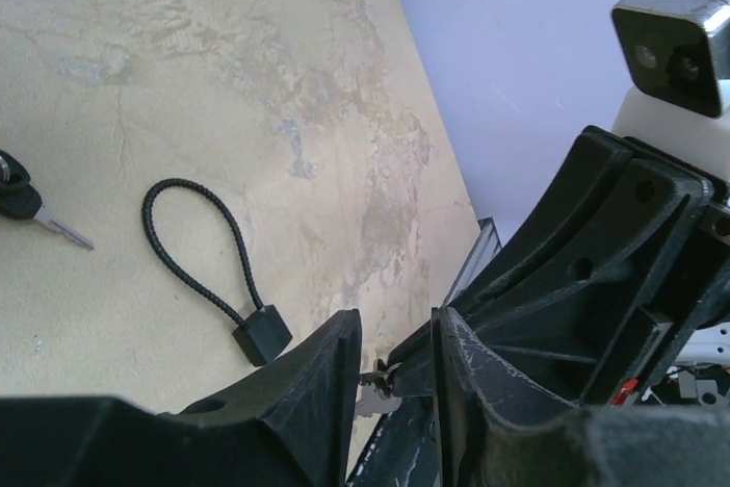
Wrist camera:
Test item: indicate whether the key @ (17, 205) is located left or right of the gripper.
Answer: Left, no doubt.
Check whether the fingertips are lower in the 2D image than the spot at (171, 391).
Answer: No.
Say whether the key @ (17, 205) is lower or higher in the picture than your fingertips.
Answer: In the picture, the key @ (17, 205) appears higher than the fingertips.
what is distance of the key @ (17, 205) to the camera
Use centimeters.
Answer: It's 20.7 centimetres away.
